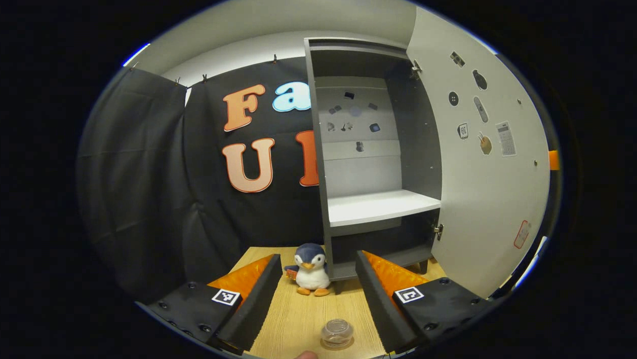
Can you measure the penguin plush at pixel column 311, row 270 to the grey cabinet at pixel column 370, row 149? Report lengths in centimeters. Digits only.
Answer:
57.1
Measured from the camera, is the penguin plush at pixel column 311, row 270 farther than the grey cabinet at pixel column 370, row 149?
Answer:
no
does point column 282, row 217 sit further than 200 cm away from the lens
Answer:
no
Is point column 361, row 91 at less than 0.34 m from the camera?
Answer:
no
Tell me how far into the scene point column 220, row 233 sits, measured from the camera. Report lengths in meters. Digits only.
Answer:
0.873
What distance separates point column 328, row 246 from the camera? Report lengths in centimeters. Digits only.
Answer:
38.6
